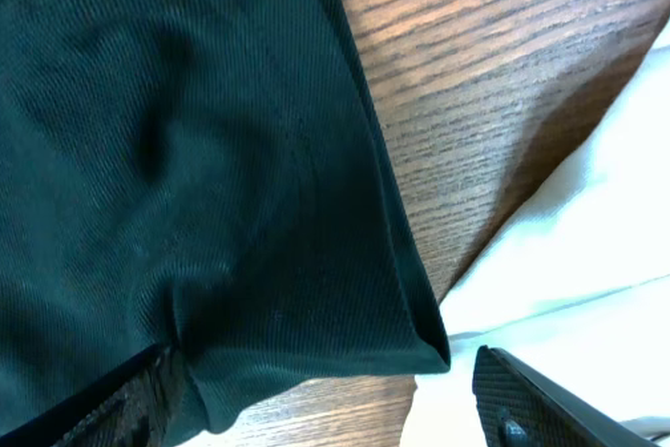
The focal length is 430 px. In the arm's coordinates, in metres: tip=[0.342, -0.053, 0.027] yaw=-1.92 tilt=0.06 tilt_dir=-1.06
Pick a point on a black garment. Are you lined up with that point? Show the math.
Black garment: pixel (154, 204)
Spot straight below the gripper: (324, 314)
Gap right in the image ≈ -0.046 m
Gap up in the image ≈ 0.025 m
Image right, in the arm's axes = (cos(yaw), sin(yaw)) = (cos(-1.92), sin(-1.92)) = (-0.342, -0.940)
Image up, in the arm's axes = (-sin(yaw), cos(yaw)) = (0.940, -0.342)
Move = gap right * image right + gap up * image up = -0.046 * (-0.342, -0.940) + 0.025 * (0.940, -0.342) = (0.039, 0.035) m
Target = tip + move = (0.342, -0.053) + (0.039, 0.035) = (0.381, -0.018) m
Length of the move = sqrt(0.039^2 + 0.035^2) = 0.052 m
Lined up (within 0.02 m)? 0.052 >= 0.02, so no
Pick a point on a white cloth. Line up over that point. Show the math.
White cloth: pixel (606, 288)
Spot straight below the gripper: (324, 314)
Gap right in the image ≈ 0.080 m
Gap up in the image ≈ 0.002 m
Image right, in the arm's axes = (cos(yaw), sin(yaw)) = (cos(-1.92), sin(-1.92)) = (-0.342, -0.940)
Image up, in the arm's axes = (-sin(yaw), cos(yaw)) = (0.940, -0.342)
Move = gap right * image right + gap up * image up = 0.080 * (-0.342, -0.940) + 0.002 * (0.940, -0.342) = (-0.025, -0.076) m
Target = tip + move = (0.342, -0.053) + (-0.025, -0.076) = (0.317, -0.129) m
Length of the move = sqrt((-0.025)^2 + (-0.076)^2) = 0.080 m
Lined up before moving (within 0.02 m)? 0.080 >= 0.02, so no
